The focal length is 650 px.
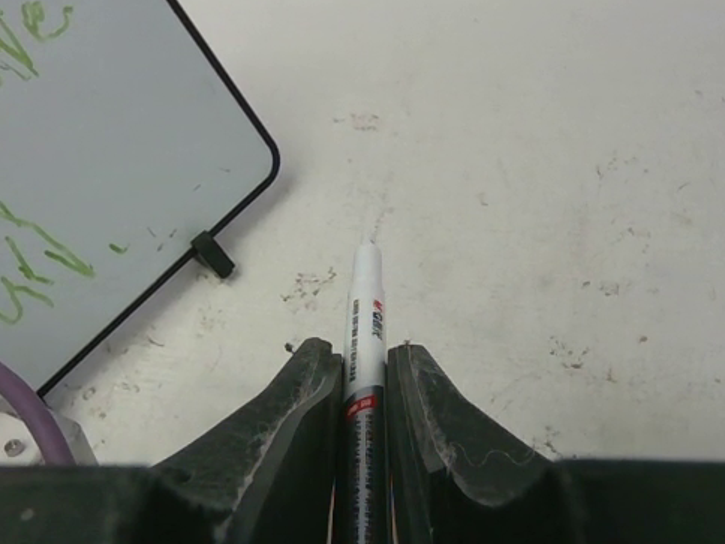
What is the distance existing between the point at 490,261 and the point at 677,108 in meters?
0.18

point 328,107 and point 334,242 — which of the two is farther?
point 328,107

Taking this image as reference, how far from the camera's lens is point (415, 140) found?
0.47m

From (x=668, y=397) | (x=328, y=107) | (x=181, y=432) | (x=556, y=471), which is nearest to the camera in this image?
(x=556, y=471)

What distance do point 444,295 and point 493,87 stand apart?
18.0 centimetres

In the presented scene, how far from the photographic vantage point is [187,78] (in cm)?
39.4

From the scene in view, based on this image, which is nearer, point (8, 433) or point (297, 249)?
point (8, 433)

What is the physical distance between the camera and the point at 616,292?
14.83 inches

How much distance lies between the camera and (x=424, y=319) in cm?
39.1

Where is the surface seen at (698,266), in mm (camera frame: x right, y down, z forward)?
(198, -4, 376)

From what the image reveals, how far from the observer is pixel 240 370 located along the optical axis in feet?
1.30

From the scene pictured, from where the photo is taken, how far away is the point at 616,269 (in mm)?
384

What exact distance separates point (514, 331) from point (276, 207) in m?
0.19

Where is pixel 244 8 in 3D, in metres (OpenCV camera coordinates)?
(-0.106, -0.238, 0.589)

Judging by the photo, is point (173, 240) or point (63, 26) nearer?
point (63, 26)

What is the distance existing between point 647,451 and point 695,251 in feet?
0.42

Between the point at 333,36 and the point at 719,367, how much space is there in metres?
0.39

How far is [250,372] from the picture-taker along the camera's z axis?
0.40 metres

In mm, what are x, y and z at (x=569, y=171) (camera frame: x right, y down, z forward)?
(138, -67, 429)

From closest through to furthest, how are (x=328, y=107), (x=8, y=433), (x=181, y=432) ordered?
1. (x=8, y=433)
2. (x=181, y=432)
3. (x=328, y=107)

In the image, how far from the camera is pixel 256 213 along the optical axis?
1.507 feet

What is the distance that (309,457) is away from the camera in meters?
0.09

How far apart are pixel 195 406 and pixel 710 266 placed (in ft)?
1.03
